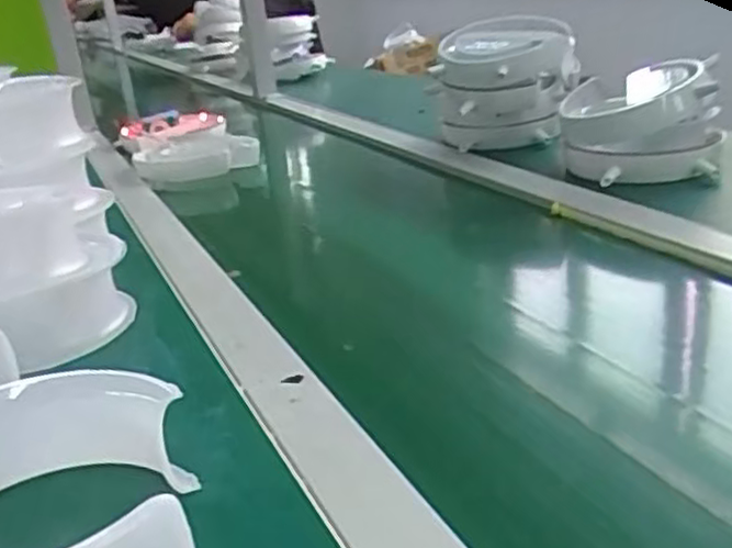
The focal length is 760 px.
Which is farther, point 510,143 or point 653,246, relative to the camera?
point 510,143

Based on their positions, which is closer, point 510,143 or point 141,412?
point 141,412

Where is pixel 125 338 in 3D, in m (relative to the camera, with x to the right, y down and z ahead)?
(-0.164, 0.044, 0.518)

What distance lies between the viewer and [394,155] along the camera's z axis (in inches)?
39.57

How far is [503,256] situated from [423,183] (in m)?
0.140

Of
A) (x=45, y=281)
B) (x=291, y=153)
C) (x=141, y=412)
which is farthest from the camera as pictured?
(x=291, y=153)

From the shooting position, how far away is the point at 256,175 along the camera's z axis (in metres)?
1.000

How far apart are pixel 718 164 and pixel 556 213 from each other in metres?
0.174

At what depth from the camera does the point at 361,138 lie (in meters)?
1.079

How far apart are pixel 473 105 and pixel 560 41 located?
0.415 ft

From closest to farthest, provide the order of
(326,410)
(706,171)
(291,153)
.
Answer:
(326,410)
(706,171)
(291,153)

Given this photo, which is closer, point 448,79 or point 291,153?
point 448,79

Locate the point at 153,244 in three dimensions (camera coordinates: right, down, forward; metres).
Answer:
(-0.198, -0.028, 0.707)

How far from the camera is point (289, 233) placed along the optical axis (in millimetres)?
1155

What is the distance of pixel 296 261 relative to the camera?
1.228 metres

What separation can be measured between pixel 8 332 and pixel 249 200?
66.0cm

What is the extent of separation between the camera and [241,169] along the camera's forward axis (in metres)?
0.987

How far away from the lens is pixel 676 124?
2.351 feet

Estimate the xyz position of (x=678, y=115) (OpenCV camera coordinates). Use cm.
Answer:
(29.7, -15.0, 71.5)

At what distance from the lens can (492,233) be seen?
957 mm

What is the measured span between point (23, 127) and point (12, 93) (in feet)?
0.180

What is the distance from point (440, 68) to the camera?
892 mm
